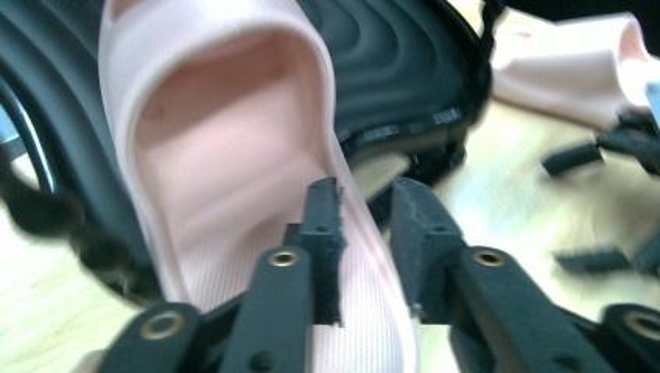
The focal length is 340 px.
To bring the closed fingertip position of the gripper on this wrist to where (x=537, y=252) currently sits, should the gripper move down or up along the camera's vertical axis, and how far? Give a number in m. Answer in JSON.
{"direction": "down", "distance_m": 0.044}

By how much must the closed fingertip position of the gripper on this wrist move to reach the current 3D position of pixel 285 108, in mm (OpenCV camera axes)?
(-31, -46, 50)

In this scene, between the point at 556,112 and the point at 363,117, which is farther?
the point at 556,112

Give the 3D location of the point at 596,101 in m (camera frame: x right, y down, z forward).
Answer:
(0.250, -0.080, 0.314)

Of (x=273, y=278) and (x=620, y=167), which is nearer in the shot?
(x=273, y=278)

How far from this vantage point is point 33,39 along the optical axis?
0.181 meters

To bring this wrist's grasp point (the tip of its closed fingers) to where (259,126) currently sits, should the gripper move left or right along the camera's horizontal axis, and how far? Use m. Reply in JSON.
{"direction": "left", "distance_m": 0.043}

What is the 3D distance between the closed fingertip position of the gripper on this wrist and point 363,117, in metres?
0.118

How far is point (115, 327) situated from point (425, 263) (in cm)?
27.3

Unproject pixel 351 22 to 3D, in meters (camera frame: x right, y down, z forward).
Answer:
(0.015, -0.118, 0.241)

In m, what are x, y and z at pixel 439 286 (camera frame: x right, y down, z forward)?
(0.026, 0.024, 0.081)

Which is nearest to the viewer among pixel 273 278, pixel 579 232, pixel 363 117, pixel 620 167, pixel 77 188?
pixel 273 278

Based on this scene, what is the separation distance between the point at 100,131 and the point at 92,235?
0.082 m

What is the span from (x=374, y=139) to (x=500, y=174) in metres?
0.168

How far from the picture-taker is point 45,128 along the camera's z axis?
0.173 m

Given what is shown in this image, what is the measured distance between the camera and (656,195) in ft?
0.924

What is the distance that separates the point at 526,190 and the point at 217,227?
27.2 cm

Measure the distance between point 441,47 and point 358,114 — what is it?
84mm

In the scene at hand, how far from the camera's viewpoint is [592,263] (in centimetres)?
22.6

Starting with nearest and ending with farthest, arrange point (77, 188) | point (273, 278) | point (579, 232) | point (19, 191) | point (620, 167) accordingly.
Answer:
point (273, 278)
point (19, 191)
point (77, 188)
point (579, 232)
point (620, 167)

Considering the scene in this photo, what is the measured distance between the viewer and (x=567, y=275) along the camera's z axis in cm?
24.9

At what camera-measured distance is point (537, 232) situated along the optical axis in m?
0.272

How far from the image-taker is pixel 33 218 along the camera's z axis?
101mm

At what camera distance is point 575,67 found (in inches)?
12.19

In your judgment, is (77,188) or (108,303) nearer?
(77,188)

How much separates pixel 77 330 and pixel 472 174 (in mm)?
353

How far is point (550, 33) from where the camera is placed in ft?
1.062
